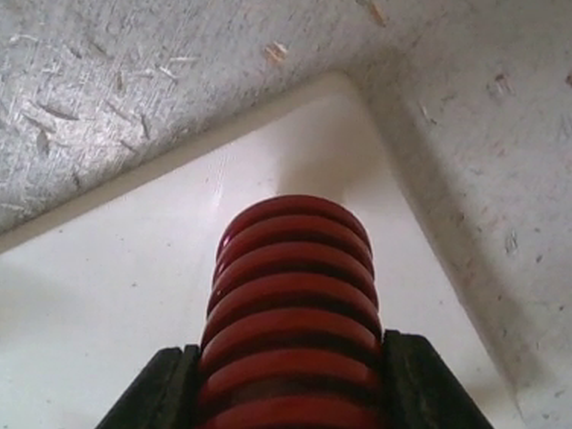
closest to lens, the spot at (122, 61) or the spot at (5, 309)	spot at (122, 61)
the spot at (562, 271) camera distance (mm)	161
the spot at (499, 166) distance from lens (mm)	145
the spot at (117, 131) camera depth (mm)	148
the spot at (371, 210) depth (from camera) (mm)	148
